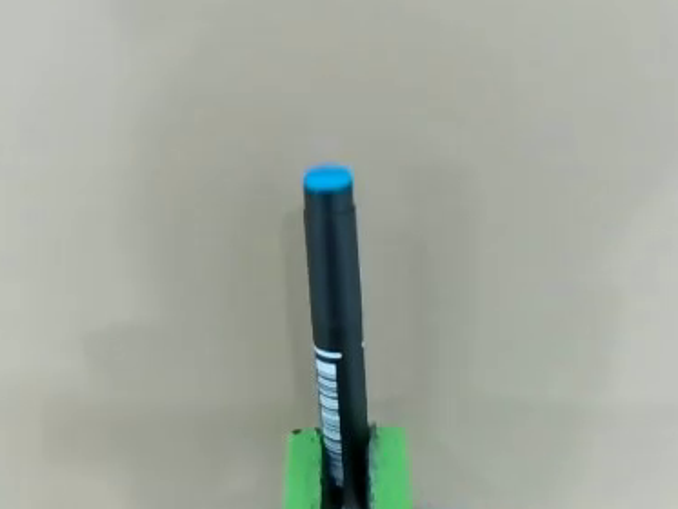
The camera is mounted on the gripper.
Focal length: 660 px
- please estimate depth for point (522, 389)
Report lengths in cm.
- Maybe 17.1 centimeters.
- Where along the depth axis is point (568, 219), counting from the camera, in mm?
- It's about 150 millimeters away.
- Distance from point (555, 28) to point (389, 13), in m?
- Best guess: 0.036 meters.
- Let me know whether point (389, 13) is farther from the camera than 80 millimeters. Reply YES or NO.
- YES
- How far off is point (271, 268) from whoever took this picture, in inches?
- 6.0 inches, roughly.
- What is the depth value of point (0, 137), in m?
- Its depth is about 0.133 meters.
